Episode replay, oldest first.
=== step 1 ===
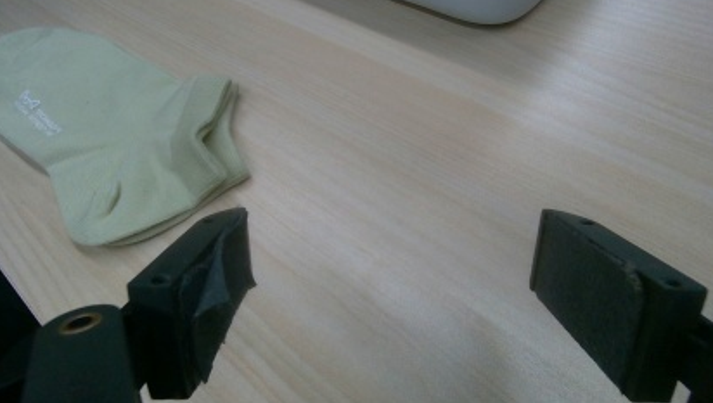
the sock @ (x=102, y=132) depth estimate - 0.20 m
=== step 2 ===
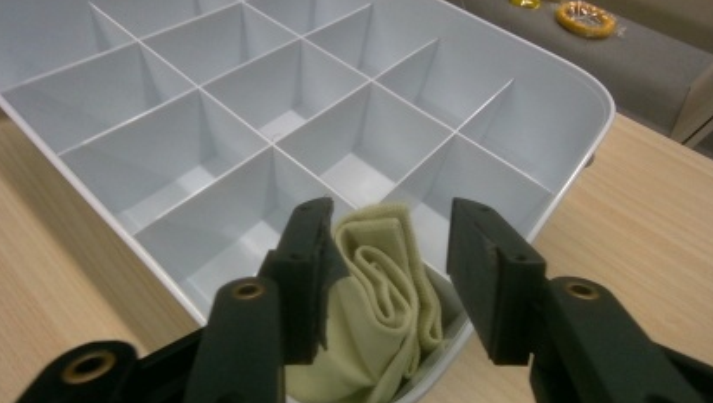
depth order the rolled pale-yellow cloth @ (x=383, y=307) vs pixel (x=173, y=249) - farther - Pixel (x=173, y=249)
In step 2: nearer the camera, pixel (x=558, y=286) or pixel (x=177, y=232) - Pixel (x=558, y=286)
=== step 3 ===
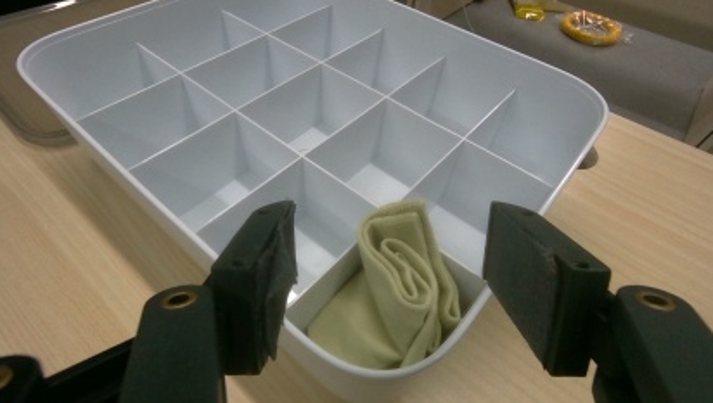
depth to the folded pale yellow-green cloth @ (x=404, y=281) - 0.16 m
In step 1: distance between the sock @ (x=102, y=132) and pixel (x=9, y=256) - 0.07 m
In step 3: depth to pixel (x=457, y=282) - 0.18 m
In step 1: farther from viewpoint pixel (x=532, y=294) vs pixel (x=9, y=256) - Pixel (x=9, y=256)
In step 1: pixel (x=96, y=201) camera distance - 0.17 m
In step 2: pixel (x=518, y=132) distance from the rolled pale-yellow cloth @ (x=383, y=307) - 0.18 m
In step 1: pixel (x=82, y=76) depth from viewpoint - 0.22 m
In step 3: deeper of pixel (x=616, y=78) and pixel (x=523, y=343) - Pixel (x=616, y=78)
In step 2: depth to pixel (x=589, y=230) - 0.26 m
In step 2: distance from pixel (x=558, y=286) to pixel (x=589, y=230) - 0.23 m
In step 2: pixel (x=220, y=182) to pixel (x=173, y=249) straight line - 0.04 m
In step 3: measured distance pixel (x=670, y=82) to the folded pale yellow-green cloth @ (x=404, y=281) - 1.55 m
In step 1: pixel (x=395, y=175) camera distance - 0.17 m
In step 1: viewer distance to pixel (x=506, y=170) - 0.16 m
